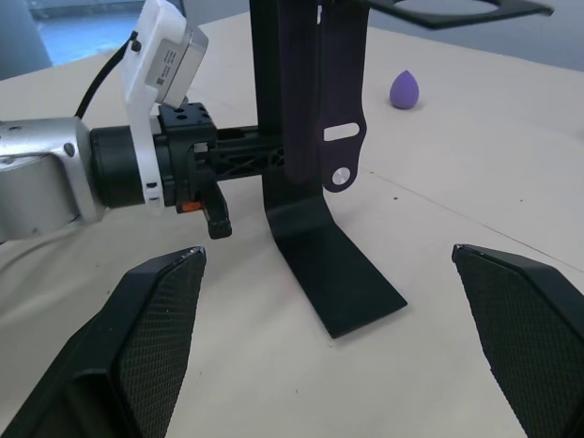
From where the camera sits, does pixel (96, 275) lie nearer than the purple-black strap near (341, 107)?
No

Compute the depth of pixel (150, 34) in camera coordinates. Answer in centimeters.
Around 16.9 cm

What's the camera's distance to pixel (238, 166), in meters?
Around 0.224 m

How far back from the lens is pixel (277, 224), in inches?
Around 11.2 in

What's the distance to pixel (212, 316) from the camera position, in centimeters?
Around 24.1 cm

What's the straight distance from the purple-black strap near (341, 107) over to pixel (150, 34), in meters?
Around 0.098 m

